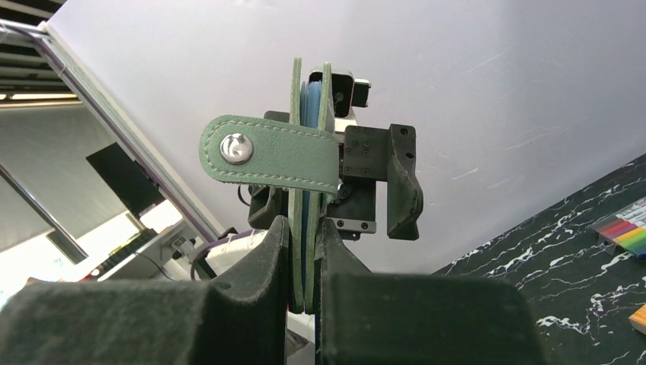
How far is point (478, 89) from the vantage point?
2.210ft

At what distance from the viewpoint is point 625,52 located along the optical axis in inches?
24.94

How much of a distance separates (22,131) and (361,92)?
3863 mm

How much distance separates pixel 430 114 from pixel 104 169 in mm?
843

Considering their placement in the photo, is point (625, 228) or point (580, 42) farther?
point (580, 42)

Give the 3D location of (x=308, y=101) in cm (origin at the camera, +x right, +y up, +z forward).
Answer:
(-0.6, 3.5, 13.7)

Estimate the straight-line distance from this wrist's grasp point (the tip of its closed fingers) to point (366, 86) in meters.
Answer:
0.200

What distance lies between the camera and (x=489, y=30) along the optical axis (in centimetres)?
64.0

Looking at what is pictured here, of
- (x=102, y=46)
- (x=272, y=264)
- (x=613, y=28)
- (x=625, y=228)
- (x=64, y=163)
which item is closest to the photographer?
(x=272, y=264)

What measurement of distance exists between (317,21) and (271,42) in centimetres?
10.3

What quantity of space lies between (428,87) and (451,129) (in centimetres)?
10.2

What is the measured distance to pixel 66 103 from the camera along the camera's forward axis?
3.605 metres

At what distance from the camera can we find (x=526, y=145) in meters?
0.698

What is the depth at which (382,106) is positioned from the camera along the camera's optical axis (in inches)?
27.49

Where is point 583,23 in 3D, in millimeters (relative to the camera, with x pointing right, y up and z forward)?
(497, 311, 625)

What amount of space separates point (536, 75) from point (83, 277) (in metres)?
2.965

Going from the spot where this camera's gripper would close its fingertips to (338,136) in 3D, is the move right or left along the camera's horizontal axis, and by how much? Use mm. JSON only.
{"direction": "right", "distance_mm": 22}

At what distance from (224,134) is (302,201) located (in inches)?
1.67

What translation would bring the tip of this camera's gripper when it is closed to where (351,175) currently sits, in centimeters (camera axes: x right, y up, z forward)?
(3.2, 2.7, 13.2)

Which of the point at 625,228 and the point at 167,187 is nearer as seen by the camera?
the point at 625,228

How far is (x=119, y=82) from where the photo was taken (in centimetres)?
73.8

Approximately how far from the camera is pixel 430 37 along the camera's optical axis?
65.3cm

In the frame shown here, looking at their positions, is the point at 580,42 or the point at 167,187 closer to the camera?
the point at 580,42

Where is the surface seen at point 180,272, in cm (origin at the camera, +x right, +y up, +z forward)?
(-41.4, -25.2, 95.5)

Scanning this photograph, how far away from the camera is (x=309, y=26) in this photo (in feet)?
2.184

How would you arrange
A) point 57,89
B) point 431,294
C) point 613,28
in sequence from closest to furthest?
point 431,294 < point 613,28 < point 57,89

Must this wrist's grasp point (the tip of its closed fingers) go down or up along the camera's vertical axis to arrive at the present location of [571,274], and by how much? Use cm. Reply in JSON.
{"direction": "down", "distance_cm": 12.4}
